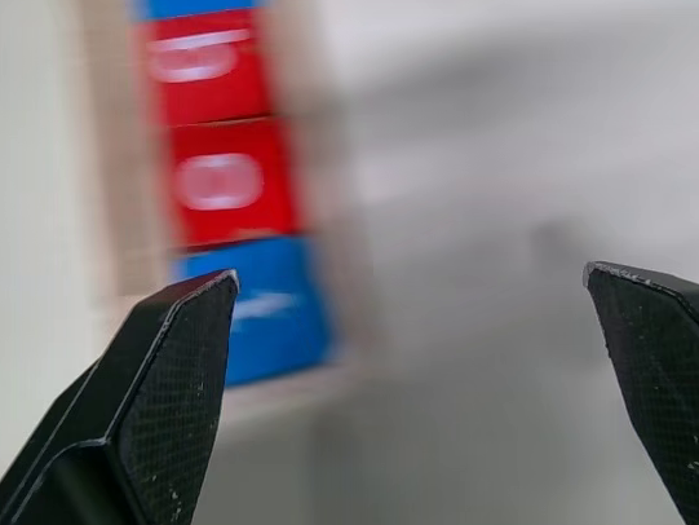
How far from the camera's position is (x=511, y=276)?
0.148m

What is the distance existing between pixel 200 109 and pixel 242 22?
2.6cm

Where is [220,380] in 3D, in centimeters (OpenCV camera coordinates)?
(-2.3, 2.1, 9.2)

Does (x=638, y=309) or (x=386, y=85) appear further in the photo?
(x=386, y=85)

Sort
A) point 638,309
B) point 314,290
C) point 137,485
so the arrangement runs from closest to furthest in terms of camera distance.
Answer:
point 137,485 → point 638,309 → point 314,290

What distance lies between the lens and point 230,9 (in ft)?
0.440

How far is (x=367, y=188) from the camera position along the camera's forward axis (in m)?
0.149

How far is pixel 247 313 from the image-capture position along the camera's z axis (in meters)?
0.124

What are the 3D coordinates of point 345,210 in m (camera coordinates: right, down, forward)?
(-0.001, -0.015, 0.146)

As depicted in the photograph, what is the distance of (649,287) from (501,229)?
7.3cm

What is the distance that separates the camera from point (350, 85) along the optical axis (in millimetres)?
154

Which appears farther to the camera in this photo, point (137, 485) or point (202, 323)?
point (202, 323)

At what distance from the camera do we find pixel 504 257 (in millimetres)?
149

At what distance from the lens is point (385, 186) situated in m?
0.150

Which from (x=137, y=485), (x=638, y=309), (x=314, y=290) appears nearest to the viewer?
(x=137, y=485)

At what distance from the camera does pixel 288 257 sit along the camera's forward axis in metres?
0.129

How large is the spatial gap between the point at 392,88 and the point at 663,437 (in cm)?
11.8

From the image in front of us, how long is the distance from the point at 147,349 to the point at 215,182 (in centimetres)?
7.0

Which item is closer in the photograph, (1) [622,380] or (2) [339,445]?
(1) [622,380]

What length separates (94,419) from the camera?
60 millimetres

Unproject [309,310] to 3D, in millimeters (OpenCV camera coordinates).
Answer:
(-10, 12, 129)
